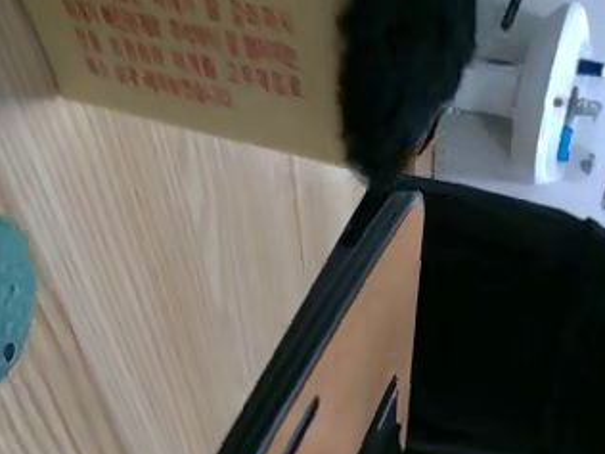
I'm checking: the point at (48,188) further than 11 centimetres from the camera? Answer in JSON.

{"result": true}

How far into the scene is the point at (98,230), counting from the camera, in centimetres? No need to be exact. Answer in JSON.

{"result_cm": 29}

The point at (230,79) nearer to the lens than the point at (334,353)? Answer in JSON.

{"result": true}

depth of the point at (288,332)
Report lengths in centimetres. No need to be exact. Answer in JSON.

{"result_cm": 50}

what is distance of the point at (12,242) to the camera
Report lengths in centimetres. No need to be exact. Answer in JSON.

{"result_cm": 11}

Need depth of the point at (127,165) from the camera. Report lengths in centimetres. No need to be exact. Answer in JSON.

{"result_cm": 29}

